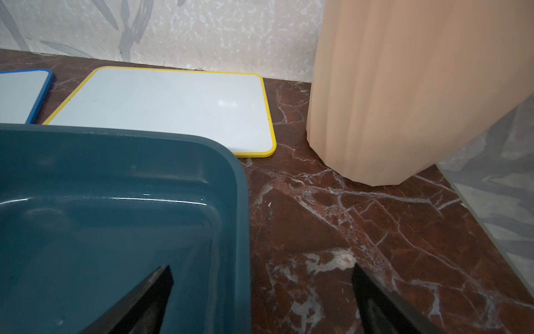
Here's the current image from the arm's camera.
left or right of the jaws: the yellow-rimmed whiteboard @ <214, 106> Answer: Going by the photo, left.
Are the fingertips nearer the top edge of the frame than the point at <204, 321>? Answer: Yes.
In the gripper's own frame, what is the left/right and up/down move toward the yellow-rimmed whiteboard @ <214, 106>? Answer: Move the gripper 7.8 centimeters to the left and 3.5 centimeters up.
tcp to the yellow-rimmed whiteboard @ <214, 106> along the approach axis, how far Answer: Looks like 25.1 centimeters.
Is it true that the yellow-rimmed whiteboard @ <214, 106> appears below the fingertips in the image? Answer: No.
